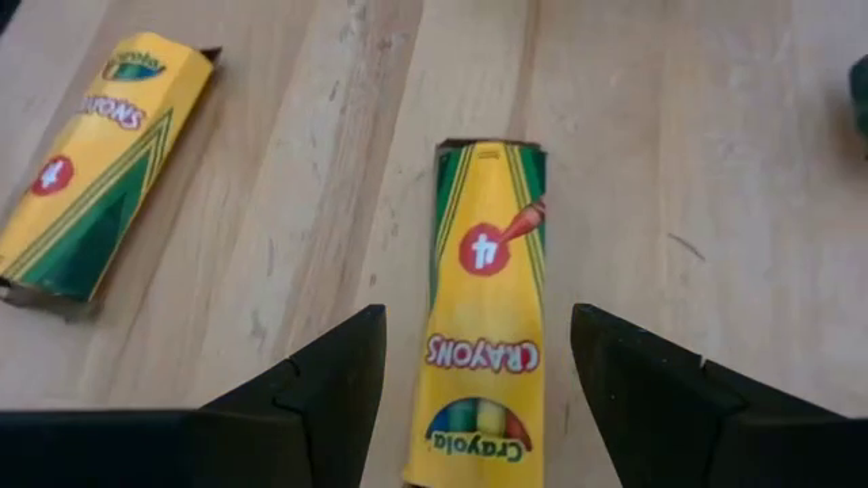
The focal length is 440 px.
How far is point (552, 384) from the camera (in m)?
0.130
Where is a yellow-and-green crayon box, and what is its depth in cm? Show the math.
Location: (480, 387)
Edges: (430, 313), (541, 315)
Span in the image = √((541 - 430)² + (315 - 313)²) = 111 px
True span ≈ 3.0 cm
Distance = focal length · true span / span in the image = 440 · 3.0 / 111 = 11.9 cm
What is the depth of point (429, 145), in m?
0.159
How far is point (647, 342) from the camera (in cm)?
8.3
